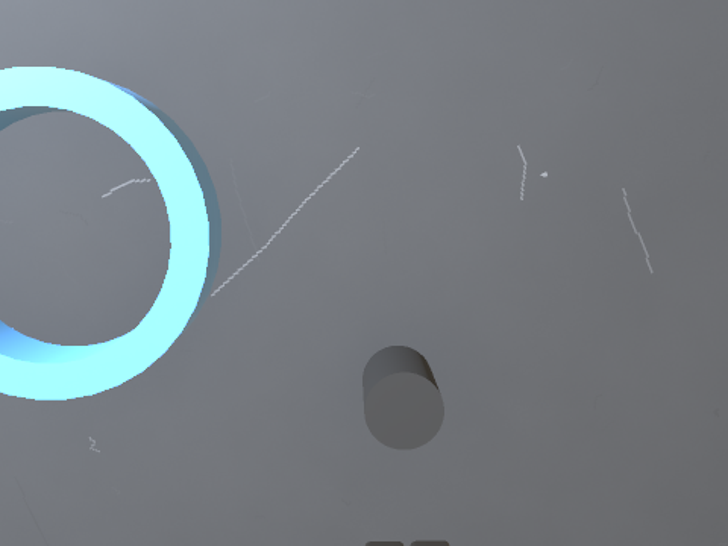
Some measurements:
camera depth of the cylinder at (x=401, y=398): 24 centimeters.
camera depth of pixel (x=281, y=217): 27 centimeters.
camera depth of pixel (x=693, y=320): 27 centimeters.
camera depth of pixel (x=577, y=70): 26 centimeters.
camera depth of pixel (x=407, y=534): 28 centimeters.
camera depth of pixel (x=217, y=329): 27 centimeters.
